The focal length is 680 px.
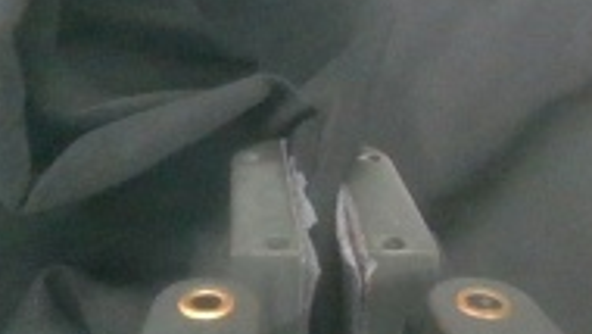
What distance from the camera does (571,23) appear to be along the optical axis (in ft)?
0.716

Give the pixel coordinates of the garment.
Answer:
(48, 95)

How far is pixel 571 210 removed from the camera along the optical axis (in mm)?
182

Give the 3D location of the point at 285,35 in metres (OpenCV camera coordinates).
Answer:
(-0.003, -0.033, 0.171)

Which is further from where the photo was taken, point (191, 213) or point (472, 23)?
point (472, 23)

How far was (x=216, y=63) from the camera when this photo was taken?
16.8 cm

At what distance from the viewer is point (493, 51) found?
20.4 centimetres

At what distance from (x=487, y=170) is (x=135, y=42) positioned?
0.096 m

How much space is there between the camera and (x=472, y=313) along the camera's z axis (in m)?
0.072

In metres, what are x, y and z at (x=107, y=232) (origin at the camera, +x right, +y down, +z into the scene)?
(-0.041, 0.014, 0.143)

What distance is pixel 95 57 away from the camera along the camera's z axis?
0.159 metres

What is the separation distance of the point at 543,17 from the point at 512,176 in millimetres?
64

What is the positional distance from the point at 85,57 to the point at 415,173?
3.43 inches

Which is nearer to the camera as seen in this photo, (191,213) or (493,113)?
(191,213)

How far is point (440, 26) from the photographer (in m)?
0.205

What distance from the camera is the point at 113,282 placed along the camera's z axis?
0.142 m
